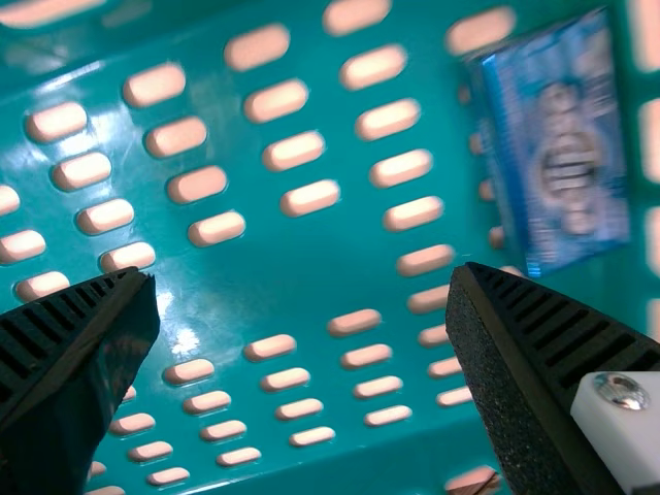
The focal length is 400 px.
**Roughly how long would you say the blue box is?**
7.6 cm.

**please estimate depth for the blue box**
12.3 cm.

